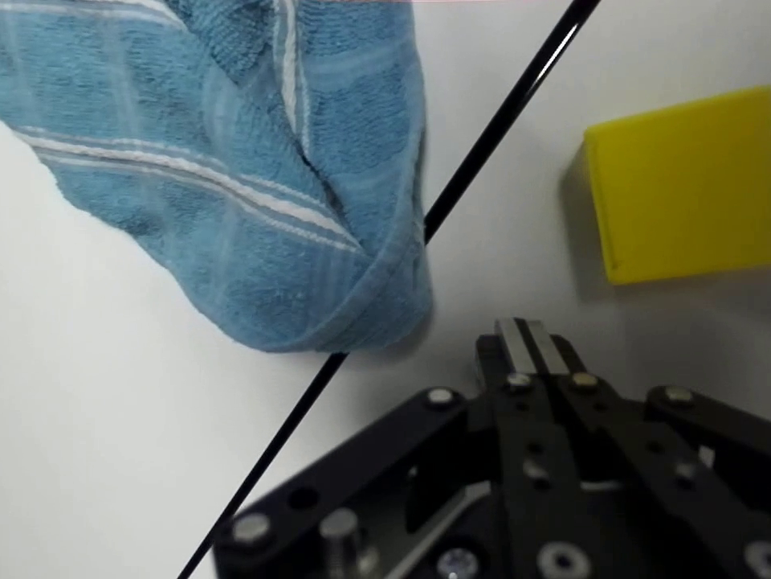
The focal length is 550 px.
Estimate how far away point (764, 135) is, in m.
0.156
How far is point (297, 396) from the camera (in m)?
0.283
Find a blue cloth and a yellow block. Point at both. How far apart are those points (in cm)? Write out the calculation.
Blue cloth: pixel (218, 115), depth ≈ 19.3 cm
Yellow block: pixel (682, 159), depth ≈ 16.5 cm
Difference across the image ≈ 15.1 cm
Depth difference = 19.3 − 16.5 = 2.8 cm
Distance = √(difference across the image² + depth difference²) = √(15.1² + 2.8²) = 15.4 cm
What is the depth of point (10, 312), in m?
0.337
